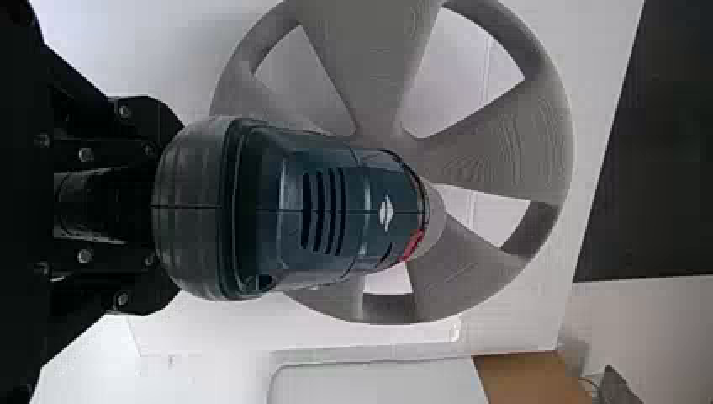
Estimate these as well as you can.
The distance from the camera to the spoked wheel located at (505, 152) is 26.8 centimetres.
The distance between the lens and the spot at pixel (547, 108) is 25.3 centimetres.
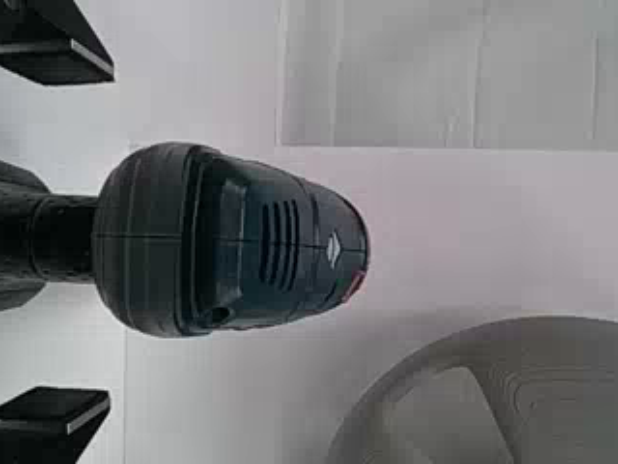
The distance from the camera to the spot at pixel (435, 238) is 28.8 centimetres.
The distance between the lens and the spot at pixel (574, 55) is 81.0 centimetres.
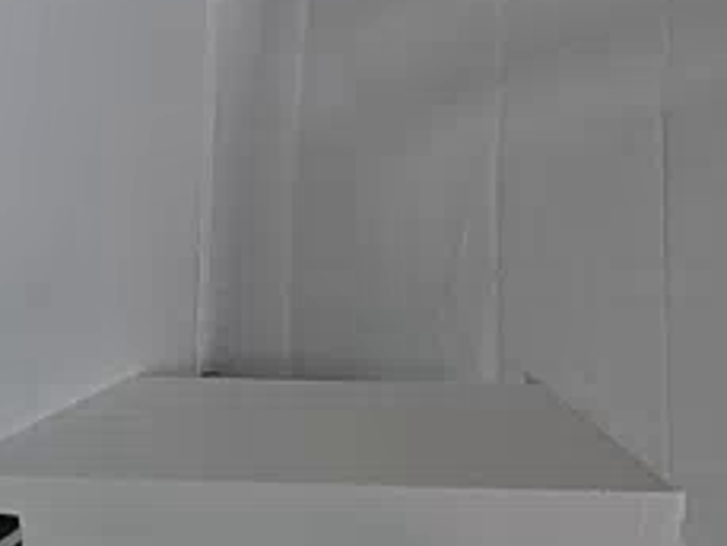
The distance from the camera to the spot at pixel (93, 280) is 58.0 centimetres.
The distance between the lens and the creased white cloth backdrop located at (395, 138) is 93.1 centimetres.
